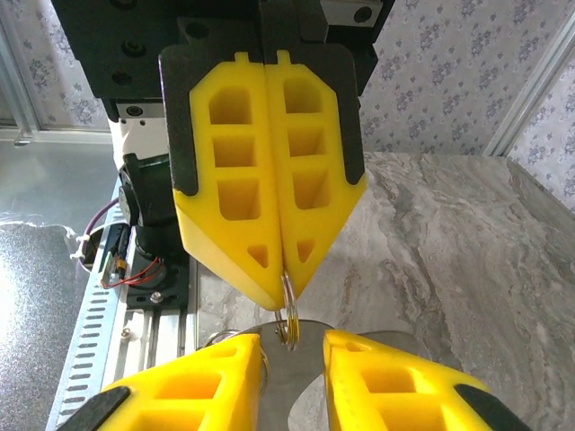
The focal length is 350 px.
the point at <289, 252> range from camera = 0.090 m
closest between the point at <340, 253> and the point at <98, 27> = the point at <98, 27>
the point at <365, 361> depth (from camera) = 0.073 m
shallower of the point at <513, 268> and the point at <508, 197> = the point at <513, 268>
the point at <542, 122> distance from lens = 0.777 m
